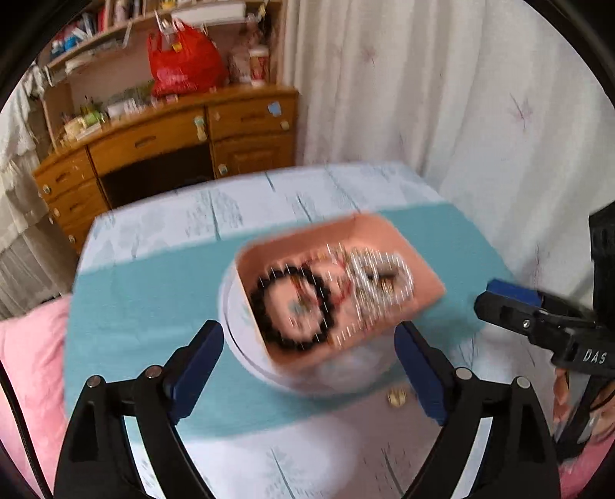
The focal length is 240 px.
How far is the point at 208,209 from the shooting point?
0.328m

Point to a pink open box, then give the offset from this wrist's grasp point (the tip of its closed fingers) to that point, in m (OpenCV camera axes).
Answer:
[419,280], offset (0.121, -0.013, 0.102)

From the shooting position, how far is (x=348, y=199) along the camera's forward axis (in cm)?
36.3

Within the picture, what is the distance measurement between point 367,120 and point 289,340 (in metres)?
0.603

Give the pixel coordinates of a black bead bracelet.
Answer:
(277, 334)

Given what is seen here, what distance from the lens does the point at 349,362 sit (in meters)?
0.201

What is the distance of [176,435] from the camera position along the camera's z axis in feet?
0.145

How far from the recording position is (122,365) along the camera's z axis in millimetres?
169

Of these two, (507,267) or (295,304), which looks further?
(507,267)

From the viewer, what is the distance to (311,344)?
20.2cm

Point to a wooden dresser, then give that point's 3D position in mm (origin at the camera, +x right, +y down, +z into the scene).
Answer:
(162, 146), at (-528, -418, 675)

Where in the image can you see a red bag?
[181, 65]

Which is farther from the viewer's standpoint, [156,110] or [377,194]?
[156,110]

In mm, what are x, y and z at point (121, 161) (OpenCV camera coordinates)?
(-695, -371, 628)

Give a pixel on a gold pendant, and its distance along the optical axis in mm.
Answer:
[396,398], 174 mm

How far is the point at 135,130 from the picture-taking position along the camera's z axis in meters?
0.578

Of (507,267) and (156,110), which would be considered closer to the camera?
(507,267)

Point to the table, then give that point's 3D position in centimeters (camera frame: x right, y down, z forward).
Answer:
[162, 230], at (-20.7, -4.3, 29.4)

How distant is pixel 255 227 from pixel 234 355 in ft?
0.558

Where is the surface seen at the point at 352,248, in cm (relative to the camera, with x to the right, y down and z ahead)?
(5.8, -1.5, 29.0)

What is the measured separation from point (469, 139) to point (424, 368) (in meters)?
0.418

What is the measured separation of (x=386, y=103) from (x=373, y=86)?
6.2 centimetres

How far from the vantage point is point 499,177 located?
27.7 centimetres
